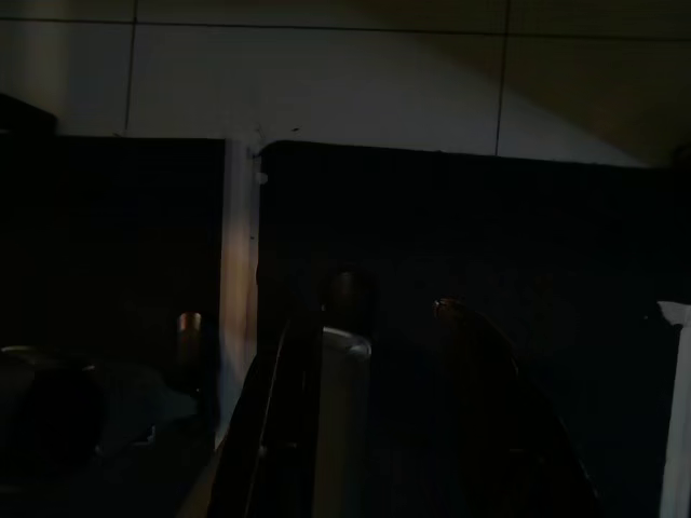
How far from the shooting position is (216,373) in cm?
69.0

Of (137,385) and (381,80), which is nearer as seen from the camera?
(137,385)

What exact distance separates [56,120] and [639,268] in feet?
3.117

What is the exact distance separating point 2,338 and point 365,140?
2.243 feet

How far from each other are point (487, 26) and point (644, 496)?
2.424 feet

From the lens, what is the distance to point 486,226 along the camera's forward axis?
0.654m

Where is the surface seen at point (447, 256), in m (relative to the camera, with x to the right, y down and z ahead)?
(0.154, 0.006, 0.659)

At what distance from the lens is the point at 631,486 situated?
0.636 metres

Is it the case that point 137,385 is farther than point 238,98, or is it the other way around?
point 238,98

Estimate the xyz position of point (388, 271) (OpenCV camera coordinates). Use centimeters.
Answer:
(6.5, 2.9, 66.8)

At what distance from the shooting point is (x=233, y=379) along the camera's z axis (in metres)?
0.687

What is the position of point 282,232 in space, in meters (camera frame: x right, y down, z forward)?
(-0.099, -0.031, 0.683)

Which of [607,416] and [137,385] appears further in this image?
[607,416]

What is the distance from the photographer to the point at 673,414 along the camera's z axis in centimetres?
62.7

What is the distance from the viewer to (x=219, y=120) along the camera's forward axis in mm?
696

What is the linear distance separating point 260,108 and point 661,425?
2.515 feet

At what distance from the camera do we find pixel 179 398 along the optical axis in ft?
1.802

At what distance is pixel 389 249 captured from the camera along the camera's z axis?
667mm

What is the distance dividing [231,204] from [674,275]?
668mm

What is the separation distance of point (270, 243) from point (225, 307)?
0.409 ft

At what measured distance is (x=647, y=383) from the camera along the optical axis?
63.0 cm
